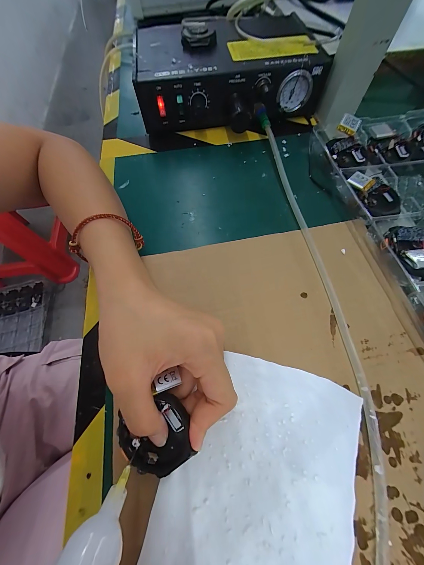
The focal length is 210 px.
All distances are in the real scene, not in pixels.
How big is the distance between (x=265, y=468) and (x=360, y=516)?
63mm

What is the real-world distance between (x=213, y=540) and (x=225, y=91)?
1.377 feet

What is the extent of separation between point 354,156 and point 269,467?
0.334m

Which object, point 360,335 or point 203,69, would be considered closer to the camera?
point 360,335

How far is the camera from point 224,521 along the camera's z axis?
0.444 feet

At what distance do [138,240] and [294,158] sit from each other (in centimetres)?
22.6

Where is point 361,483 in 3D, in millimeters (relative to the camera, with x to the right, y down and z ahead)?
(99, 134, 144)

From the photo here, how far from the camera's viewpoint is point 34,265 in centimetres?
90.0

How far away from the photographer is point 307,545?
130mm

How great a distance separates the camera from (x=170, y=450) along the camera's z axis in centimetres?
14.3

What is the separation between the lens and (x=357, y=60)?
0.242 meters

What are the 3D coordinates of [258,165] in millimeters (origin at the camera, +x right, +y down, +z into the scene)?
(60, -151, 277)

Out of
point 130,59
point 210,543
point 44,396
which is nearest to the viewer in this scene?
point 210,543

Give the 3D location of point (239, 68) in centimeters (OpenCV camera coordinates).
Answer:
(3.3, -25.6, 25.7)

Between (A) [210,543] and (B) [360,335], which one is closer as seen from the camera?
(A) [210,543]

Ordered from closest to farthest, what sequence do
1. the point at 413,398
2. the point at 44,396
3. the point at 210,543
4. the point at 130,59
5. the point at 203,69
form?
1. the point at 210,543
2. the point at 413,398
3. the point at 203,69
4. the point at 44,396
5. the point at 130,59

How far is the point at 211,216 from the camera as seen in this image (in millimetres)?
245

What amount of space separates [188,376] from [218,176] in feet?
0.772

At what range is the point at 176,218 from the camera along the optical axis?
0.246m

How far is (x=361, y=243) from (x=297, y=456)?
0.198 metres

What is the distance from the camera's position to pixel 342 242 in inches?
8.66

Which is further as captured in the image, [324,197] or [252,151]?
[252,151]

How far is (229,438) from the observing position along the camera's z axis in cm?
15.4
